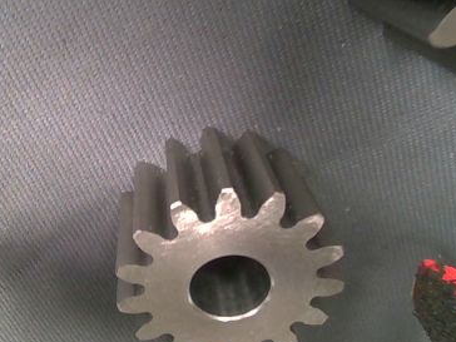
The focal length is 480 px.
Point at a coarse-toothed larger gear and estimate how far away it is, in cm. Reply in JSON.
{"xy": [231, 287], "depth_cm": 9.5}
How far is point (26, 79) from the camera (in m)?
0.093
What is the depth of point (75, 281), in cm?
11.6
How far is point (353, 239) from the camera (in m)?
0.112
